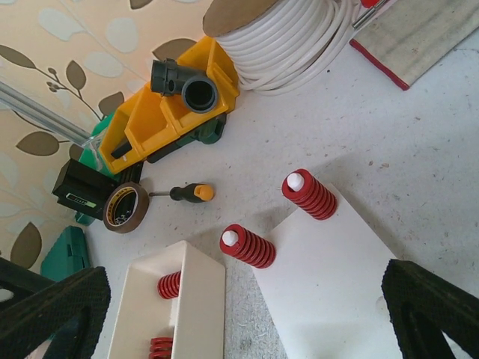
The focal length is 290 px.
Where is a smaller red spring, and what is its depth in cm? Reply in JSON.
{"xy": [315, 198], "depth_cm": 25.6}
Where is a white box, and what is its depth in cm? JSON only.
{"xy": [191, 318], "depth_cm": 27.7}
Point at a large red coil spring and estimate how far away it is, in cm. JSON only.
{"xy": [168, 283], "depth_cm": 35.6}
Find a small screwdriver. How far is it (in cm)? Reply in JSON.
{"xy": [195, 192], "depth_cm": 42.0}
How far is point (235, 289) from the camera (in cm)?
32.7
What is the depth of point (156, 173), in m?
0.594
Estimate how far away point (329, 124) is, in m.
0.352
